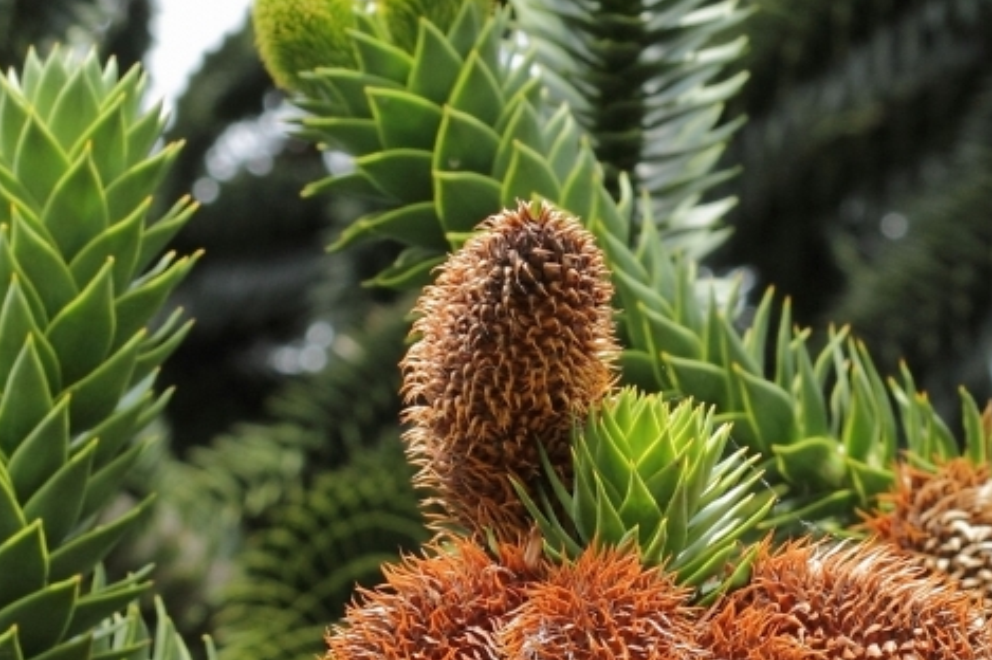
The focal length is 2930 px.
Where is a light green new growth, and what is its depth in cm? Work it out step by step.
Pixel: (658, 487)
Opposite edges: (553, 470), (768, 508)
Size in the image = √((768 - 553)² + (508 - 470)²) = 218 px
Actual size ≈ 6.4 cm
Depth = focal length · actual size / size in the image = 2930 · 6.4 / 218 = 86.0 cm
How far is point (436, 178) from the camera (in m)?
1.078
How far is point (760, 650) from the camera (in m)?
0.819
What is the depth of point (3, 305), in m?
1.015
